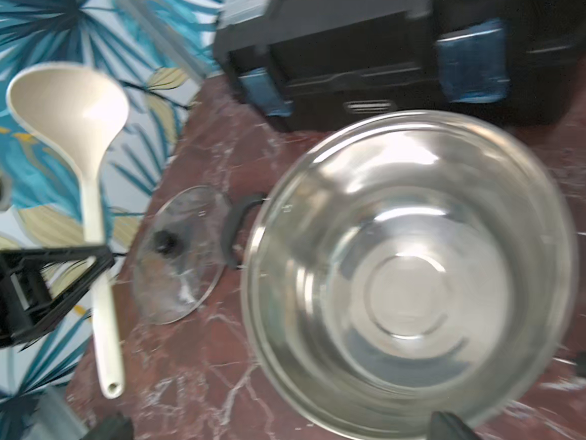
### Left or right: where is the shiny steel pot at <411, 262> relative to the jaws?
Right

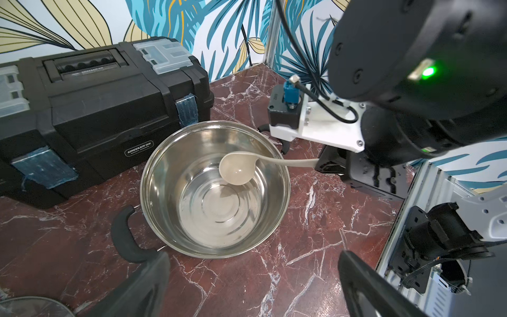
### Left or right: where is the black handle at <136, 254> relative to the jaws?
Left

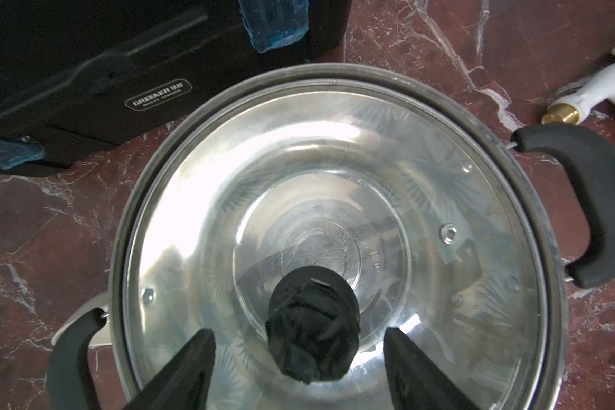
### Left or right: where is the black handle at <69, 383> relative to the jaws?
Left

